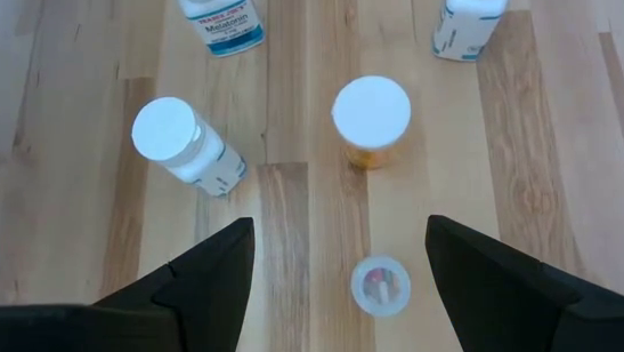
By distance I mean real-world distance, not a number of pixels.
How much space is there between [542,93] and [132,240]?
1.083ft

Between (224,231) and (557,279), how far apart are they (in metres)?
0.073

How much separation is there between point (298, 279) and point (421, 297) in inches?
3.35

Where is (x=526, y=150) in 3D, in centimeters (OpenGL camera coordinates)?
(15.3, 1.8, -26.5)

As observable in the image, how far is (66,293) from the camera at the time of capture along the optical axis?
0.283 m

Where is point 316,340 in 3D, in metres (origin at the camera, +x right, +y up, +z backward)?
(0.003, -0.111, -0.253)

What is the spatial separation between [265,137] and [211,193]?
0.200 ft

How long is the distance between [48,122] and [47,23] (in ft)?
0.350

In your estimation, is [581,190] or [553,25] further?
[553,25]

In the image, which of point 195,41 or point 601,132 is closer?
point 601,132

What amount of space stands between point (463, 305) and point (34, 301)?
32.8 cm

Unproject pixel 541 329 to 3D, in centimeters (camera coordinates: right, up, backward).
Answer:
(3.8, -2.5, -6.2)

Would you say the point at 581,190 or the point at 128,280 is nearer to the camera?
the point at 581,190

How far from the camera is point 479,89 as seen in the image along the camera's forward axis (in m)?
0.280

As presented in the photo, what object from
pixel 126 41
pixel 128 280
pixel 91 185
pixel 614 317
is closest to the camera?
pixel 614 317

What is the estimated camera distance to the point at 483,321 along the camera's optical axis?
7.9 centimetres

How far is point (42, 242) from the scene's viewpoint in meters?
0.295

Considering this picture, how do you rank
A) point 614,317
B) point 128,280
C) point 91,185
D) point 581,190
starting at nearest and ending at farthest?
point 614,317 < point 581,190 < point 128,280 < point 91,185

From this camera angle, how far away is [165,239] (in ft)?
0.928

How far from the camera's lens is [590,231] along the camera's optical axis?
0.814 feet

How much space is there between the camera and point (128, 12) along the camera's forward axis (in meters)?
0.339

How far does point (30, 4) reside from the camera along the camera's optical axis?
14.07 inches

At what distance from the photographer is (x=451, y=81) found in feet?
0.932
